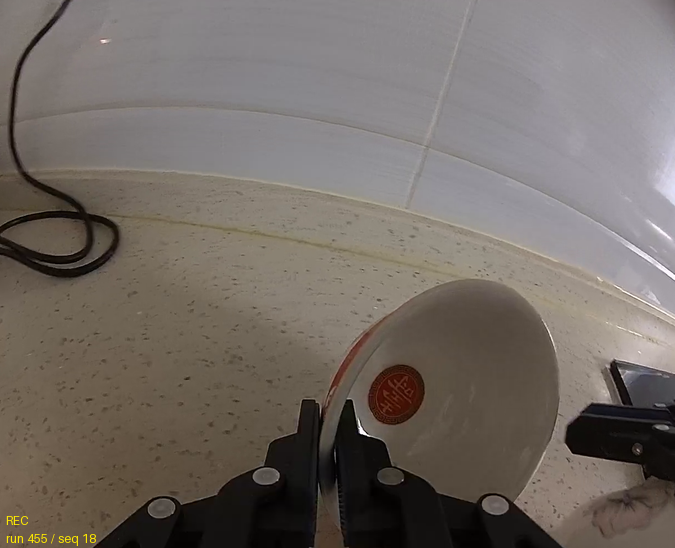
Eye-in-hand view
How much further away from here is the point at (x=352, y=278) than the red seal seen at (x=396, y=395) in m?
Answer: 0.106
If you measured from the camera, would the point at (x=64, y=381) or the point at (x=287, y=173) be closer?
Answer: point at (x=64, y=381)
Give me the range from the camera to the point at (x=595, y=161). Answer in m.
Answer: 0.206
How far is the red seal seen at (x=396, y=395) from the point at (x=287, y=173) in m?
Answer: 0.173
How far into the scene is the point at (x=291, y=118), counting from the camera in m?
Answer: 0.215
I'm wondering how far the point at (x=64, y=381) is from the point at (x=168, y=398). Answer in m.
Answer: 0.063
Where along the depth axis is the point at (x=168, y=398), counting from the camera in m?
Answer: 0.142
